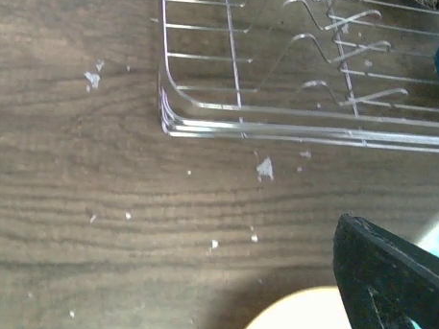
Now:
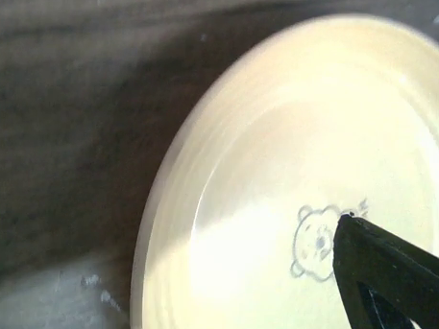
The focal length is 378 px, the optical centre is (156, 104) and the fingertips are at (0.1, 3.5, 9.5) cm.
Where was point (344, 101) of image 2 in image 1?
out of view
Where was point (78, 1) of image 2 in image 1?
[196, 251]
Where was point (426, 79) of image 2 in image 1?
out of view
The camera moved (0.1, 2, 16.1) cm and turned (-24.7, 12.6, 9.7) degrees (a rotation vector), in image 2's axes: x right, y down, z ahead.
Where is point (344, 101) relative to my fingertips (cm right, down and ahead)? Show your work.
Match in image 1: out of view, so can't triangulate
Estimated depth ≈ 16.7 cm
Right of the camera = (x − centre x) × depth / focal length = (344 − 156) × 16.7 / 378 = 8.3 cm
Down from the camera = (y − centre y) × depth / focal length = (101 − 104) × 16.7 / 378 = -0.1 cm
From the fingertips = (right, down, depth) − fingertips = (8.3, -0.1, 16.7) − (0.1, 3.5, 9.5) = (8.2, -3.6, 7.2) cm
If I closed now, would that point be between the fingertips? no
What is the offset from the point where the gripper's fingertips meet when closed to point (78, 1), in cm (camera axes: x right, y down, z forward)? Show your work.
Match in image 1: (196, 251)
Lens distortion: small
With the camera's turn undone = (196, 251) rotated by (24.7, -12.6, -9.7) degrees = (121, 80)
Parallax in y = 80 − 1 = 79 px
Pixels from centre = 80 − 104 = -24 px
Depth = (focal length × move down − pixels from centre × move ahead) / parallax = (378 × 2 − (-24) × 16.1) / 79 = (756 − (-386.4)) / 79 = 1142.4 / 79 = 14.5 cm
Right of the camera = (x − centre x) × depth / focal length = (78 − 156) × 14.5 / 378 = -3.0 cm
Down from the camera = (y − centre y) × depth / focal length = (1 − 104) × 14.5 / 378 = -4.0 cm
From the fingertips = (right, down, depth) − fingertips = (-3.0, -4.0, 14.5) − (0.1, 3.5, 9.5) = (-3.1, -7.5, 5.0) cm
If I closed now, would that point be between the fingertips? no
